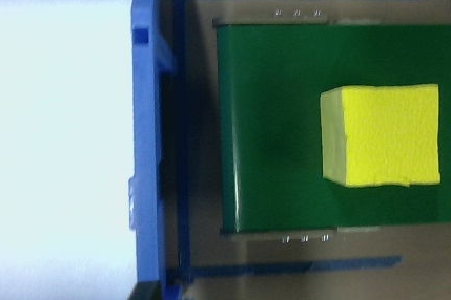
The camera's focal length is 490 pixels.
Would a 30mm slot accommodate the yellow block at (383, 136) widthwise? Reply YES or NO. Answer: NO
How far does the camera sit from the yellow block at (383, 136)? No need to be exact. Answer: 12in
